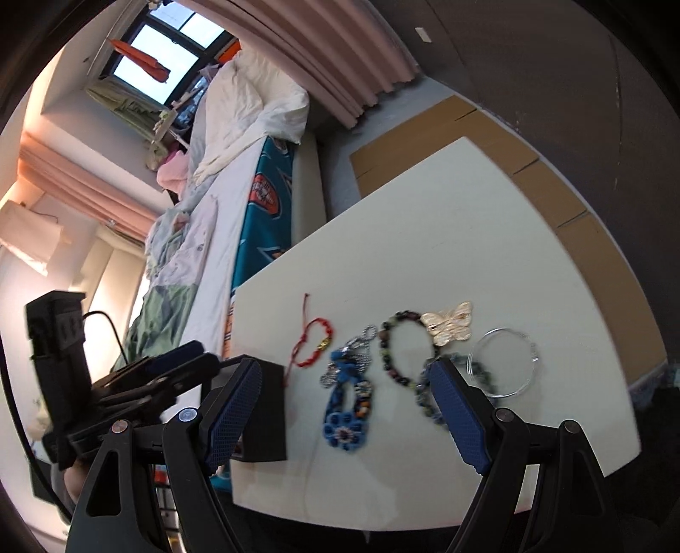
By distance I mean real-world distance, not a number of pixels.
est. distance point (x=369, y=246) to point (x=428, y=251): 7.3 cm.
depth at point (x=428, y=251): 23.7 cm.
distance from camera to point (x=542, y=138): 52.6 cm.
Euclidean distance point (x=343, y=368) to point (x=161, y=244): 112.6 cm.
